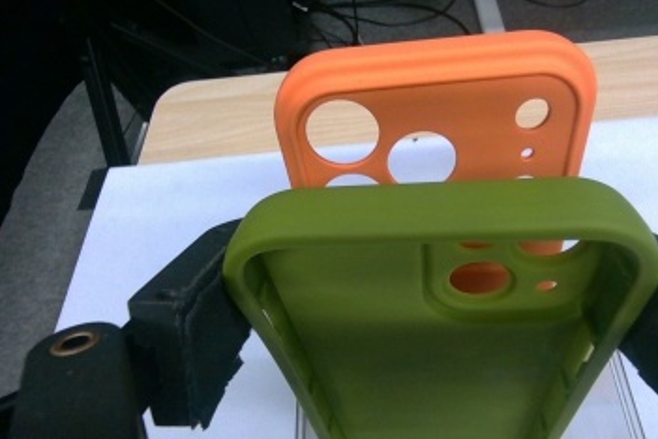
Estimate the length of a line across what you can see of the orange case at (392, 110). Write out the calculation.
True span ~ 7.1 cm
Edge pixels: (274, 117), (594, 100)
Span in pixels = sqrt((594 - 274)**2 + (117 - 100)**2) = 320 px
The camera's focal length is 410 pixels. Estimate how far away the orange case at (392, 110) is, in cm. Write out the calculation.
Depth = focal length * true span / span in pixels = 410 * 7.1 / 320 = 9.1 cm
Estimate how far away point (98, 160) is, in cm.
117.3
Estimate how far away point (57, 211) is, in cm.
110.4
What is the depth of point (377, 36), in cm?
135.6
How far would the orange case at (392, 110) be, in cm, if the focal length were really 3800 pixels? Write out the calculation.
Depth = focal length * true span / span in pixels = 3800 * 7.1 / 320 = 84.3 cm
